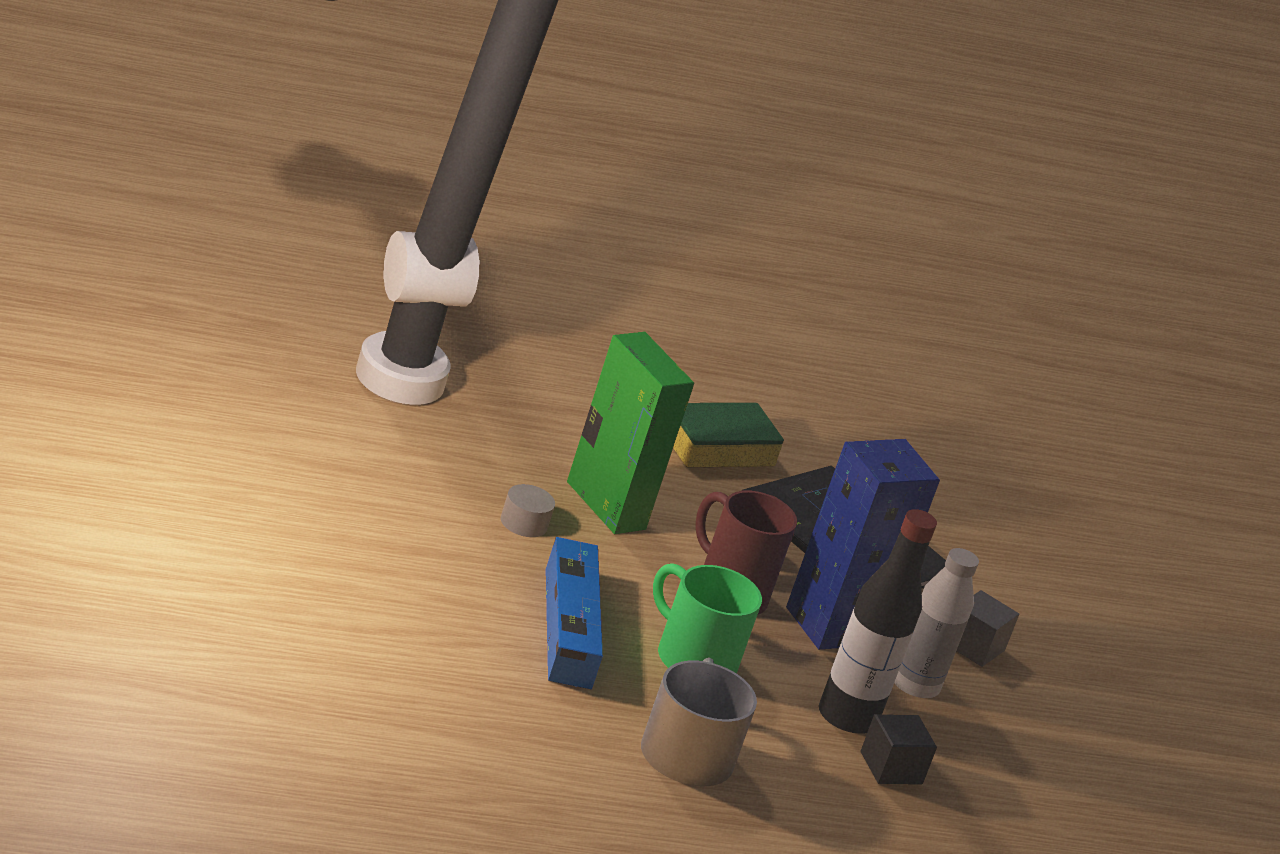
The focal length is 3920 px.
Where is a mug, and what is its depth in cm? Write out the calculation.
Pixel: (698, 723)
Edge pixels: (677, 781), (719, 665)
Size in pixels = sqrt((719 - 677)^2 + (781 - 665)^2) = 123 px
True size: about 11.8 cm
Depth = focal length * true size / size in pixels = 3920 * 11.8 / 123 = 376.1 cm
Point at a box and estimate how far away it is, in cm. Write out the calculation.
Pixel: (573, 613)
Edge pixels: (547, 613), (600, 612)
Size in pixels = sqrt((600 - 547)^2 + (613 - 612)^2) = 53 px
True size: about 5.0 cm
Depth = focal length * true size / size in pixels = 3920 * 5.0 / 53 = 369.8 cm
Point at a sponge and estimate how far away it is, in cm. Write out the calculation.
Pixel: (727, 436)
Edge pixels: (677, 435), (780, 435)
Size in pixels = 780 - 677 = 103 px
True size: about 11.2 cm
Depth = focal length * true size / size in pixels = 3920 * 11.2 / 103 = 426.3 cm
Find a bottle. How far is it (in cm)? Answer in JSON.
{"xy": [939, 626], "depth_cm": 375.8}
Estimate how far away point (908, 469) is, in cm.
375.5
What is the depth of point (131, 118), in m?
4.337
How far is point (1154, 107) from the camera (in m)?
5.097
